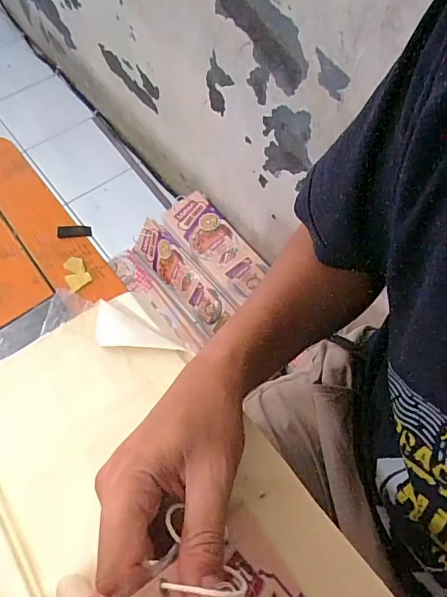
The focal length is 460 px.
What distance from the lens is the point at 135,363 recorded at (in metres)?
0.358

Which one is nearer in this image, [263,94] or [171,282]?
[263,94]

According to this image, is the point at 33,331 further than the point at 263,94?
No

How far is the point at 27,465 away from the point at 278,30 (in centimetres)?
66.6

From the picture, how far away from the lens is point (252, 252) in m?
1.230

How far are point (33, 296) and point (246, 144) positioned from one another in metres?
0.677

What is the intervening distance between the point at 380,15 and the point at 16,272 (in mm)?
494

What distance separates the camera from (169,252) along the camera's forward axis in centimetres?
132.1

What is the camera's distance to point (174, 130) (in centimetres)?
126.4

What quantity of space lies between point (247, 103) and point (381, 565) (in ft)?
2.537

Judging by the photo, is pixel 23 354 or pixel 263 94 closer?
pixel 23 354

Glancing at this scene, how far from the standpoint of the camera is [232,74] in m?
0.865

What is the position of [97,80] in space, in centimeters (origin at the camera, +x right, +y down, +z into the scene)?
(-43.6, -75.4, 159.2)

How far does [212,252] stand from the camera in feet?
4.108

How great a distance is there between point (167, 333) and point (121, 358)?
4.2cm

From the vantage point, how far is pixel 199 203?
51.59 inches

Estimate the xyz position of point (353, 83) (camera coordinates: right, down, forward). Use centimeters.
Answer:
(17.9, -29.5, 63.1)

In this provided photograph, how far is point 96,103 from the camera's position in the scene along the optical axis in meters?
1.728

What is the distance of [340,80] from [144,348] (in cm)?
50.1

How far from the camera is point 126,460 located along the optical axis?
24.0cm

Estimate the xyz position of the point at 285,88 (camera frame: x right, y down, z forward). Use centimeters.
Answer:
(10.1, -34.1, 74.6)

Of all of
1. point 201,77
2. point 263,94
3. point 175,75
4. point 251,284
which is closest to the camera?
point 263,94

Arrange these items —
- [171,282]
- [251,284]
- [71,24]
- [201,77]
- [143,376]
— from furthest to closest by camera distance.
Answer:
[71,24] > [171,282] > [251,284] > [201,77] > [143,376]
